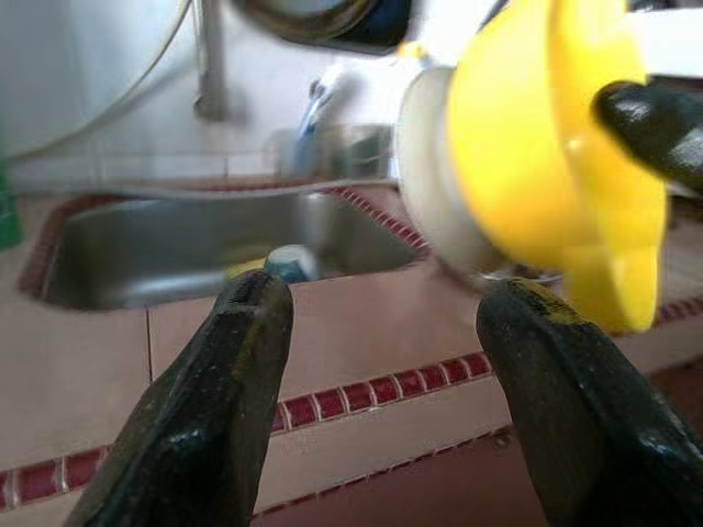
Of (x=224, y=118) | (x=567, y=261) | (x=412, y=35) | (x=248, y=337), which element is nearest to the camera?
(x=248, y=337)

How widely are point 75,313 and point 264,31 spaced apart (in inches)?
20.18

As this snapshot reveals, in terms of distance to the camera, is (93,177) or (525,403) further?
(93,177)

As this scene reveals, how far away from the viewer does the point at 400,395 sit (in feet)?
0.982

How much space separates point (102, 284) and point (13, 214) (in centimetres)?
18.9

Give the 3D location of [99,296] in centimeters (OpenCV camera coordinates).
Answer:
(-35.4, 5.2, 61.1)

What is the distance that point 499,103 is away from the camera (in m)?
0.154

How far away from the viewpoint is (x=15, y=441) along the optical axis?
23.5 centimetres

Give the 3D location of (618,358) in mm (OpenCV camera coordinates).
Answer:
(40, 15, 67)

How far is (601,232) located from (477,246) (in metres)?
0.048

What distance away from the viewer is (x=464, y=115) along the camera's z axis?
0.553ft

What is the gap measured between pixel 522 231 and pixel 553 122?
0.042 m

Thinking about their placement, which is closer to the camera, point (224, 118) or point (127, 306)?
point (127, 306)

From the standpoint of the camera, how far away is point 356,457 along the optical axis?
0.989 feet

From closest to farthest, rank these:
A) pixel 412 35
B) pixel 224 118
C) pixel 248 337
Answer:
1. pixel 248 337
2. pixel 224 118
3. pixel 412 35

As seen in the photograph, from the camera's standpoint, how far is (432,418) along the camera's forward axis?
32.0 centimetres

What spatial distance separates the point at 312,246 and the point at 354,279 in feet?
1.110

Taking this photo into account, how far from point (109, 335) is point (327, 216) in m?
0.452

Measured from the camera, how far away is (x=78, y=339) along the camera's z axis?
0.319 m

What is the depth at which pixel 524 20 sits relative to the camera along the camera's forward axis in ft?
0.493

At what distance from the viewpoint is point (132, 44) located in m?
0.625

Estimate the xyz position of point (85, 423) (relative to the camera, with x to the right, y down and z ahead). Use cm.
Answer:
(-15.3, 9.3, 24.9)
